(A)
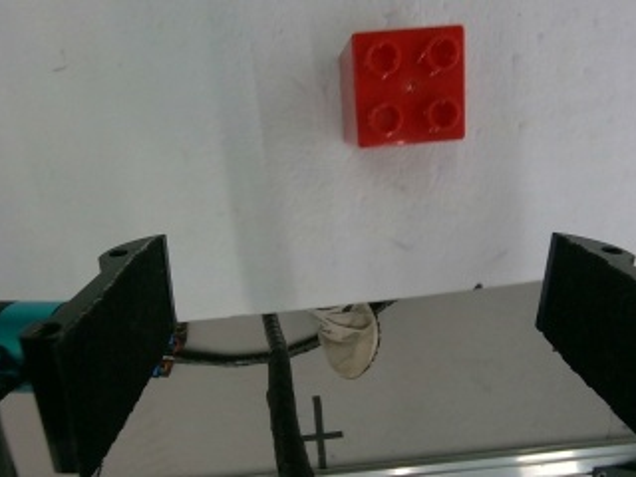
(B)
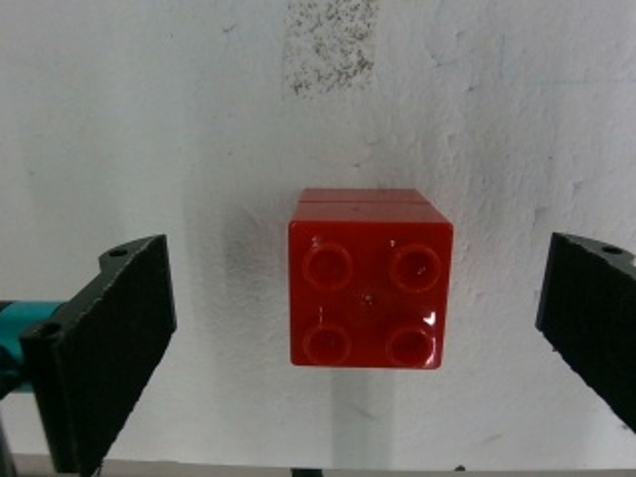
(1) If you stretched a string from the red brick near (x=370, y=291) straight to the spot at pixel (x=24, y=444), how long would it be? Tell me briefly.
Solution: Around 14.6 centimetres.
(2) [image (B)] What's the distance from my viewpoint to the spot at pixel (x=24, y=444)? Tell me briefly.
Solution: Estimated at 15.0 centimetres.
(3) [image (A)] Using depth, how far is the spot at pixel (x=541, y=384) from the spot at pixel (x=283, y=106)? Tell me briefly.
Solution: About 86.5 centimetres, straight-line.
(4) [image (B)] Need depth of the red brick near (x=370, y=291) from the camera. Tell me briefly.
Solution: The red brick near (x=370, y=291) sits about 8.5 centimetres away.
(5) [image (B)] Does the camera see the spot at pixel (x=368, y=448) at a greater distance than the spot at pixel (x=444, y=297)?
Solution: yes
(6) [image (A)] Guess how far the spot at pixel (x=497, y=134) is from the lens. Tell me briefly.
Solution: 16.9 centimetres or so.
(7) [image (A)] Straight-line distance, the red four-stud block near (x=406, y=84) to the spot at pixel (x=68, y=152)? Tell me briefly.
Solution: I'd say 12.7 centimetres.
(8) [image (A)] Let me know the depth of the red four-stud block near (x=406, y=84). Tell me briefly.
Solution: Close to 12.2 centimetres.
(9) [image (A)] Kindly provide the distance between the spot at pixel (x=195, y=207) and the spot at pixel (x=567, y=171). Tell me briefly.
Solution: I get 14.9 centimetres.
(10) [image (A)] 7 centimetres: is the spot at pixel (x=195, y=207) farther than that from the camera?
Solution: yes
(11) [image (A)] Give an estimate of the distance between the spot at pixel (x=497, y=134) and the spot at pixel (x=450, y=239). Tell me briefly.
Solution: It comes to 4.5 centimetres.
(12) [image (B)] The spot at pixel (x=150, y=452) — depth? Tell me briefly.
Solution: That's 15.0 centimetres.
